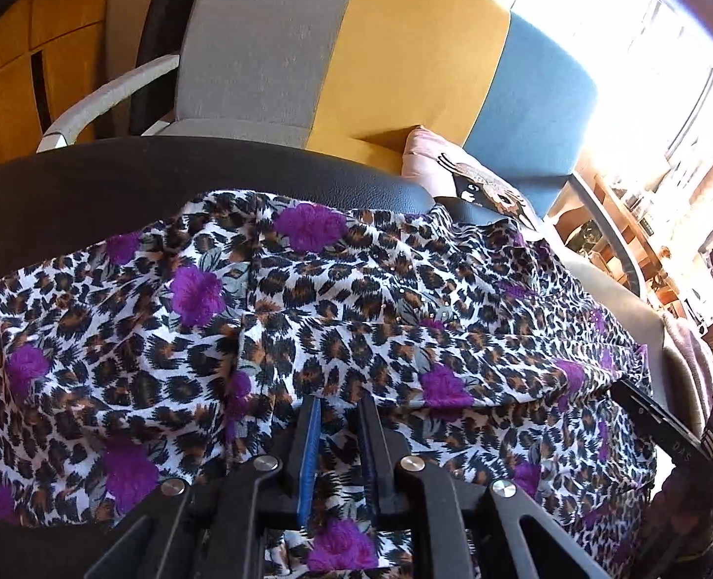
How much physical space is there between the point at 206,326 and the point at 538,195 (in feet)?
2.835

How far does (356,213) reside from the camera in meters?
0.163

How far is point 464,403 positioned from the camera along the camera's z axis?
11.7 cm

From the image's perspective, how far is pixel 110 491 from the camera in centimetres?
6.0

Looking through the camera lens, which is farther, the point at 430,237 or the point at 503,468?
the point at 430,237

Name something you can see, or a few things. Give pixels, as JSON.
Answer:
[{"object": "black padded table", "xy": [97, 188]}]

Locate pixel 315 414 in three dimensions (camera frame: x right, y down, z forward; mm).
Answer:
(-13, 41, 92)

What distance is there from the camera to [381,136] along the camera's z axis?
62.3 cm

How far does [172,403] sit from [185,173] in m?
0.158

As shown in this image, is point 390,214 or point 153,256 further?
point 390,214

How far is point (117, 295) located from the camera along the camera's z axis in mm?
106

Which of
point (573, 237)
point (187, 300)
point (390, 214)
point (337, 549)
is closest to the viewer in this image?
point (337, 549)

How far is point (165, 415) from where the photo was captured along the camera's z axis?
3.14 inches

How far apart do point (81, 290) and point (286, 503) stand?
0.452 ft

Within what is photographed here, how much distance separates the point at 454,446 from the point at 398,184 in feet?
0.621

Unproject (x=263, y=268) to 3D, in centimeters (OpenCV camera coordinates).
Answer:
(-4.1, -1.0, 12.9)

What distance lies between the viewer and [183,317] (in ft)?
0.347

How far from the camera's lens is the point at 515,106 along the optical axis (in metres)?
0.521
